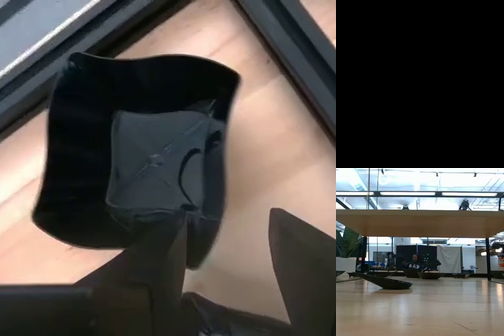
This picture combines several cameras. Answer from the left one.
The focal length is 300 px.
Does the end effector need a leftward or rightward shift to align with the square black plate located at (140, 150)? Left
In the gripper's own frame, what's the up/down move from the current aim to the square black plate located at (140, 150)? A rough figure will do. 8 mm up
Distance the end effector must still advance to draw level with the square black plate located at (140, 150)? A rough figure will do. 61 mm
